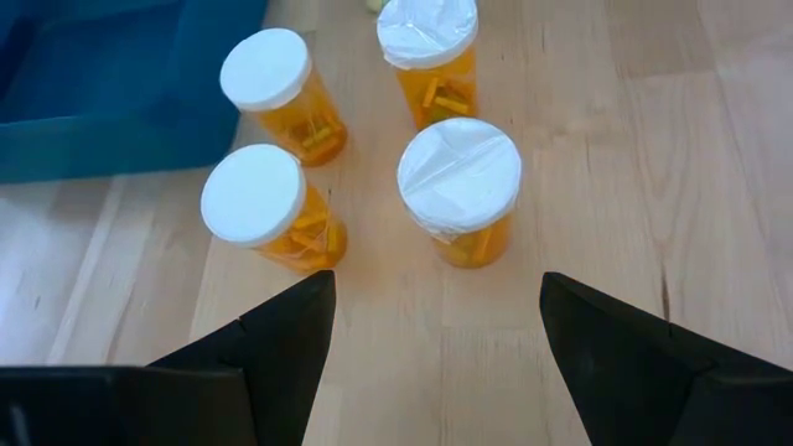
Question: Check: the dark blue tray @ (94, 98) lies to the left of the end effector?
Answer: yes

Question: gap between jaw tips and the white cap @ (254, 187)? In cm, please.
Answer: approx. 9.7 centimeters

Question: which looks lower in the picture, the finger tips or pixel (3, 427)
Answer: pixel (3, 427)

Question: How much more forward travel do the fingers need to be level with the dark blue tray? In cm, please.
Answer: approx. 23.8 centimeters

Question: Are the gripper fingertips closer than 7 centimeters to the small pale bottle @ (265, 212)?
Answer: no

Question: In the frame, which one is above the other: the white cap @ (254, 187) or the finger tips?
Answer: the white cap @ (254, 187)

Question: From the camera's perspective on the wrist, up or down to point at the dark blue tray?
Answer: up

